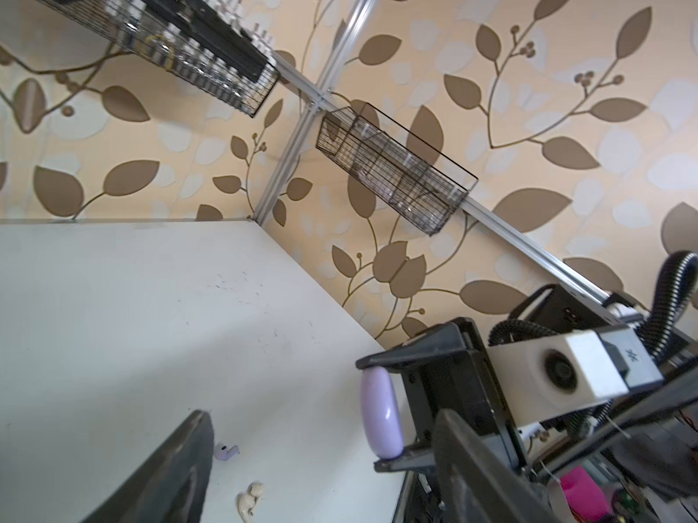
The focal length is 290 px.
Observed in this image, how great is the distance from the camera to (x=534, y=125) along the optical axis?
687 millimetres

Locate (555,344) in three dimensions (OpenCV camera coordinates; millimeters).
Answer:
(112, 42, 170)

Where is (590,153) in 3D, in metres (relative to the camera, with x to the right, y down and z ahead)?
(0.503, -0.212, 0.657)

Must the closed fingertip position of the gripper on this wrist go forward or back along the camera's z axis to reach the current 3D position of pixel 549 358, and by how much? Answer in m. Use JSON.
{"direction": "forward", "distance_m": 0.082}

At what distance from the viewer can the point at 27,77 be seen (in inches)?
14.46

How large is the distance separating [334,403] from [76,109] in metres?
0.637

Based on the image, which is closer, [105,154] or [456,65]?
[105,154]

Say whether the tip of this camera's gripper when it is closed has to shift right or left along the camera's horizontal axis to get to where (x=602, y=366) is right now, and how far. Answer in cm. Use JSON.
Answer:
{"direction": "right", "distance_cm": 13.2}

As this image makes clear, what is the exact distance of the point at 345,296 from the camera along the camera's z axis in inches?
35.98

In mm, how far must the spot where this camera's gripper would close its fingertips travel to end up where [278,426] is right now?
408

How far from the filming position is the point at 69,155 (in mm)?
457

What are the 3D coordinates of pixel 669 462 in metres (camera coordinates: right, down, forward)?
(1.176, 0.693, 1.182)

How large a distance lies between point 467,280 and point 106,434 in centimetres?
75.1

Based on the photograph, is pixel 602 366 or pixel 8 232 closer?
pixel 602 366

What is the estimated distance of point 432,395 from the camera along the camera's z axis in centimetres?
24.2

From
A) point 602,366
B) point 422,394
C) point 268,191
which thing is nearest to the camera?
point 602,366

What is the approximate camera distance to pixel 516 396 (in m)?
0.208

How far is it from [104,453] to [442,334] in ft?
1.204

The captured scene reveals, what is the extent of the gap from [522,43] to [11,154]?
38.53 inches

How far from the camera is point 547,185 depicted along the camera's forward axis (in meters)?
0.689

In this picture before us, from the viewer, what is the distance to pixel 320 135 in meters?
0.868

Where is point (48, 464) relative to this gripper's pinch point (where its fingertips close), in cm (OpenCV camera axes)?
(-28.4, 13.4, 16.6)

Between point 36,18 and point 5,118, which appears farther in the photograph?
point 5,118

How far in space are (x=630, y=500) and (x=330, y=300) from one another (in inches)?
32.89

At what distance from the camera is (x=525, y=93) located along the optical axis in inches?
27.03

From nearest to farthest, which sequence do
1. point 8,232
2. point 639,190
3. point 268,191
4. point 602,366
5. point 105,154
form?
point 602,366 → point 8,232 → point 105,154 → point 639,190 → point 268,191

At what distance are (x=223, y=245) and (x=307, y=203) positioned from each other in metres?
0.314
